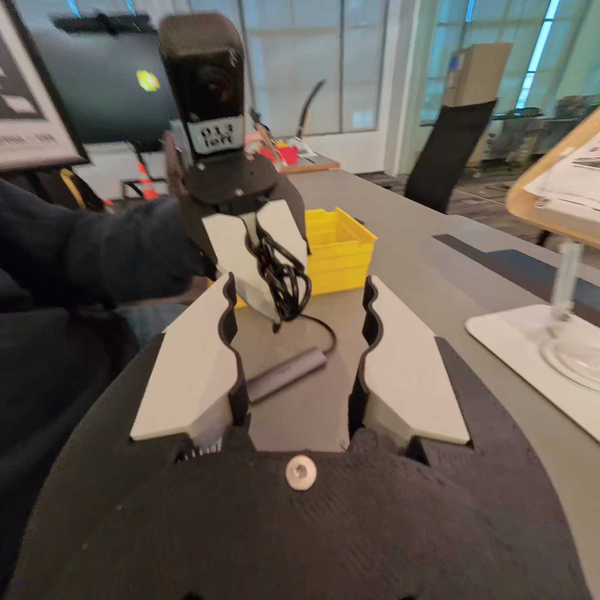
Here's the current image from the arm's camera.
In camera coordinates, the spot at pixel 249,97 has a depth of 409 cm.
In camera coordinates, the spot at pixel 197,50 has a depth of 13 cm.
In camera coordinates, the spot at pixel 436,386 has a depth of 7 cm.
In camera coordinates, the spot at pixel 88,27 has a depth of 247 cm.
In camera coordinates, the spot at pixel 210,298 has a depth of 11 cm.
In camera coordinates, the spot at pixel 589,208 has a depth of 25 cm.
